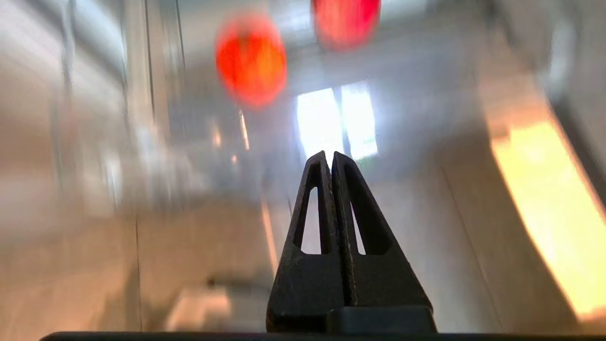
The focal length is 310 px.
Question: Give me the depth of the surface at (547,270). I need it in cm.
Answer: 104 centimetres.

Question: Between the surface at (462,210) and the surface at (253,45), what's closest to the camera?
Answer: The surface at (253,45).

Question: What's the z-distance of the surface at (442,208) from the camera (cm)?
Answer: 115 centimetres.

